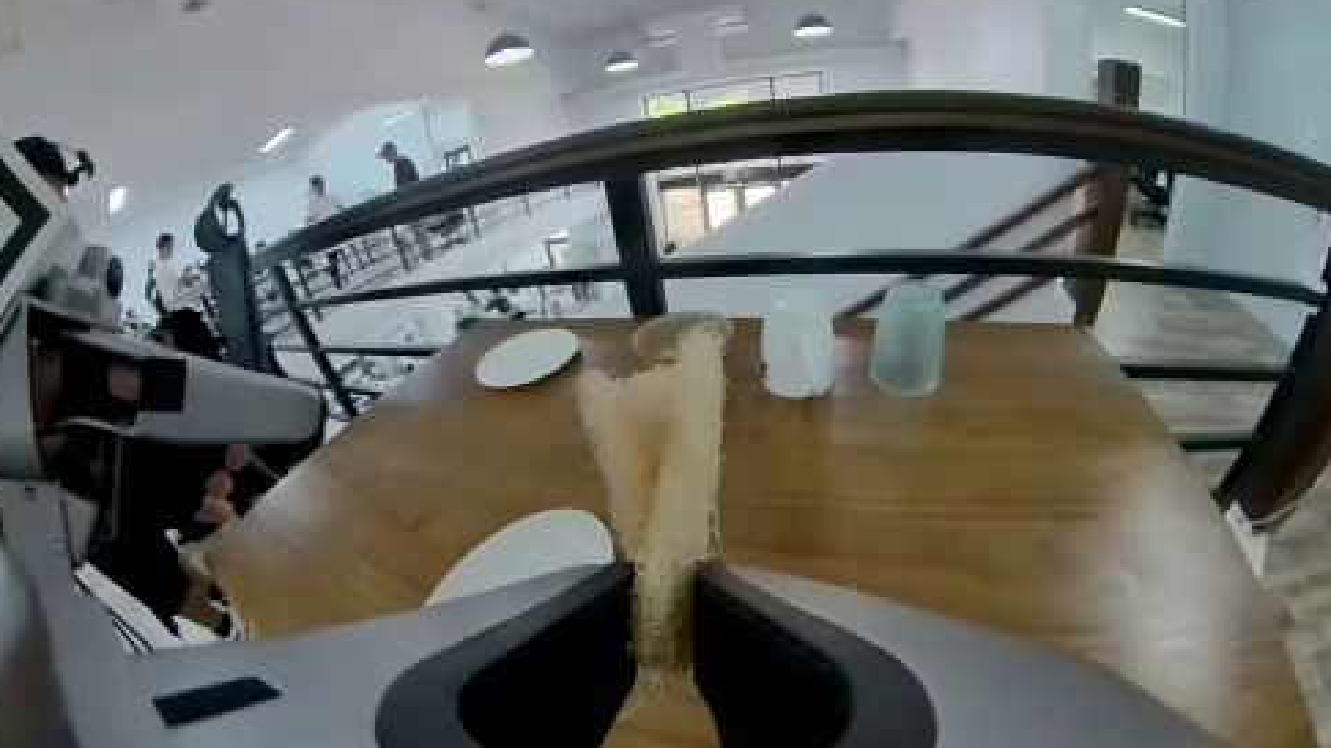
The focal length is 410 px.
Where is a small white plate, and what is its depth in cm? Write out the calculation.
Position in the image: (527, 357)
Endpoints: (477, 378), (576, 339)
Apparent span = sqrt((576 - 477)^2 + (378 - 339)^2) = 106 px
Physical span ≈ 15.1 cm
Distance from the camera = focal length * physical span / apparent span = 410 * 15.1 / 106 = 58.4 cm
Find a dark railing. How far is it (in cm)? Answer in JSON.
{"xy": [1020, 130], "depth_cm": 40.1}
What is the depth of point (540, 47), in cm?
387.0
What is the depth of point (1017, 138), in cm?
41.1
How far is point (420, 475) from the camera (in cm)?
40.3
